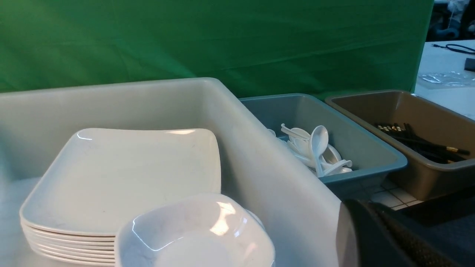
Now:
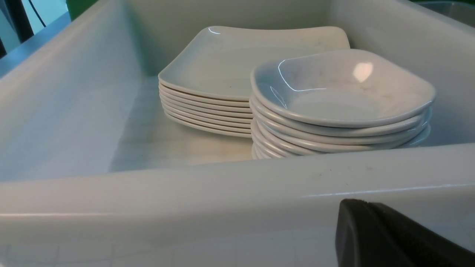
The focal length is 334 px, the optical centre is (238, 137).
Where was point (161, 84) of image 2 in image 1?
[24, 224]
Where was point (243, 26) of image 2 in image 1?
[119, 125]
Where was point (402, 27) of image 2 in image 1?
[257, 148]
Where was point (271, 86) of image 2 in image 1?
[134, 247]
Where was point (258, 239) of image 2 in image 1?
out of view
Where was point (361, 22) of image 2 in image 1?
[227, 128]
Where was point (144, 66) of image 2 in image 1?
[8, 172]
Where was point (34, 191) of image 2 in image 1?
out of view
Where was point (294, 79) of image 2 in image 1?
[161, 230]
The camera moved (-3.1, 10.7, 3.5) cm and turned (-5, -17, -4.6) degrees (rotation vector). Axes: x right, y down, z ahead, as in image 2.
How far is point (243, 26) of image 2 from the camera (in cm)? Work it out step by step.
Match in image 1: (119, 125)
Lens distortion: small
Without the rotation = (119, 125) rotated by (5, 17, 4.6) degrees = (225, 92)
Shift in y = 92 - 26 = 66 px
Pixels from centre = 92 - 137 = -45 px
Depth = (focal length * move down - pixels from centre * move ahead) / shift = (334 * 10.7 - (-45) * 3.5) / 66 = (3573.8 - (-157.5)) / 66 = 3731.3 / 66 = 56.5 cm
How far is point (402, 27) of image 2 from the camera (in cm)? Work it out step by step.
Match in image 1: (257, 148)
Lens distortion: small
Without the rotation = (257, 148) rotated by (5, 17, 4.6) degrees = (361, 124)
Shift in y = 124 - 27 = 97 px
Pixels from centre = 124 - 137 = -13 px
Depth = (focal length * move down - pixels from centre * move ahead) / shift = (334 * 10.7 - (-13) * 3.5) / 97 = (3573.8 - (-45.5)) / 97 = 3619.3 / 97 = 37.3 cm
